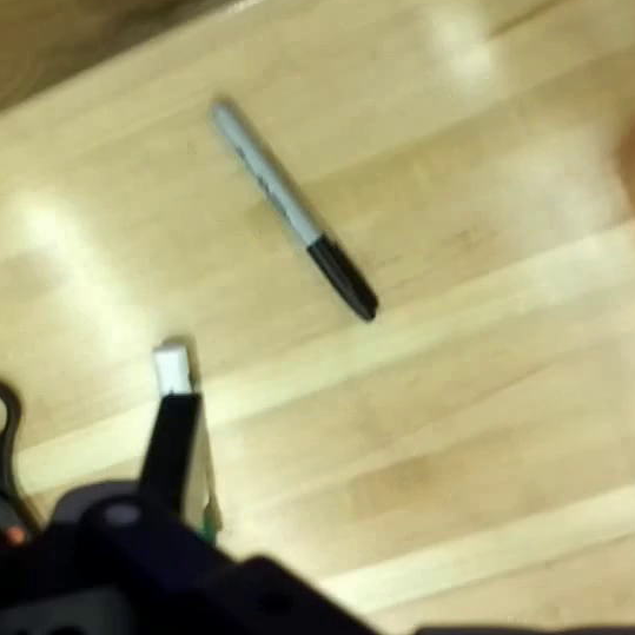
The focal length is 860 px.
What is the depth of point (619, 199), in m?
0.42
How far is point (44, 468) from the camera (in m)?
0.50
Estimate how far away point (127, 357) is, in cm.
47.7
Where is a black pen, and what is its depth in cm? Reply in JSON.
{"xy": [325, 252], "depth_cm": 43.6}
